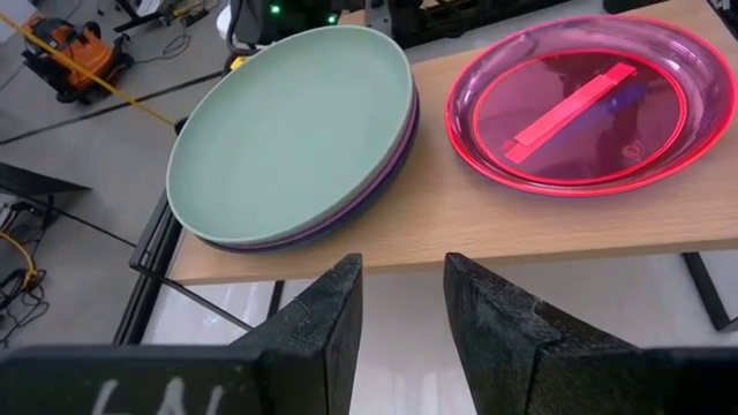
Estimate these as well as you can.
Who's farther from the camera here, the surface at (539, 311) or the surface at (373, 229)? Answer: The surface at (373, 229) is deeper.
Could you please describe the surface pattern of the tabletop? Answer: The tabletop has a light brown wood-grain pattern.
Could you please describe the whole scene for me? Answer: A light wood tabletop holds a stack of plates with a pale green one on top, and a shiny see-through pink plate sits to the right. Two black gripper fingers reach in from the bottom of the view. Behind the table is a grey floor with cables and an orange and black machine.
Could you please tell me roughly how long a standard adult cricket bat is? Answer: Just under one metre
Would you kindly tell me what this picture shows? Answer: The picture shows a stack of plates and a translucent pinkish-red plate on a wooden table, with dark gripper fingers in the foreground.
Relative to the camera, is the purple plate located at (381, 183) farther off than the surface at (694, 332)? (Y/N) Answer: N.
